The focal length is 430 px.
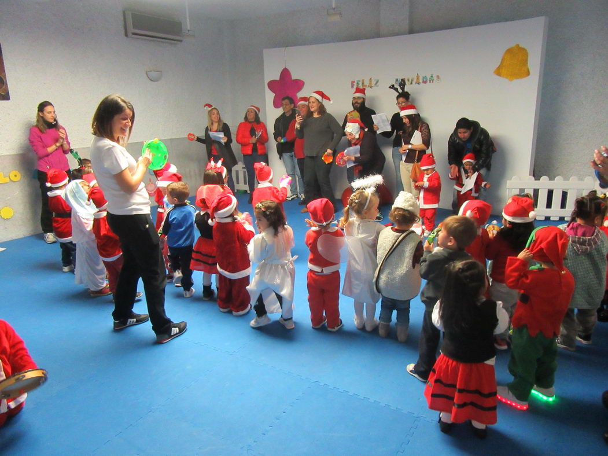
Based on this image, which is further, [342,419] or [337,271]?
[337,271]

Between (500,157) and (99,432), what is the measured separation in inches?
222

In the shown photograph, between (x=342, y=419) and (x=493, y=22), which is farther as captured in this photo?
(x=493, y=22)

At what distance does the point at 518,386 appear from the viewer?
2.34 meters

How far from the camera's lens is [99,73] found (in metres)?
6.72

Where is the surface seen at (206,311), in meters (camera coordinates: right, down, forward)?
(-0.82, 0.70, 3.69)

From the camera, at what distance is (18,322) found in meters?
3.60

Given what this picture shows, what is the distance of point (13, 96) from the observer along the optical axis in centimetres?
572

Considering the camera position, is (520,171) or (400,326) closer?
(400,326)

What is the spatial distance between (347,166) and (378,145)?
847mm

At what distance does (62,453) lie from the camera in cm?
220

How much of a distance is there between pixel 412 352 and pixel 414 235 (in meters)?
0.79

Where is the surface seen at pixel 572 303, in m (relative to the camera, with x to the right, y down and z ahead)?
(1.67, 0.47, 2.71)

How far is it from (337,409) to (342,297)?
1532mm

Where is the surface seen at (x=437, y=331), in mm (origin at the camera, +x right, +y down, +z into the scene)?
(756, 590, 2467)

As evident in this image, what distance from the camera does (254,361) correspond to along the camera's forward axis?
9.59 feet

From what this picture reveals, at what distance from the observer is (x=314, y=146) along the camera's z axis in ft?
22.2

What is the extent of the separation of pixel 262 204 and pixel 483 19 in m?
4.96

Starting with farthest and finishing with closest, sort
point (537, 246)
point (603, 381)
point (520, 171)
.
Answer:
point (520, 171) > point (603, 381) > point (537, 246)

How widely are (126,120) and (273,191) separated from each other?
1.81 metres

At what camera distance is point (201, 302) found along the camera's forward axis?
12.7 ft

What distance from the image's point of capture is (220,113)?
8.95 metres

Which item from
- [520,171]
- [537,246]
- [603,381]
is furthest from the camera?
[520,171]
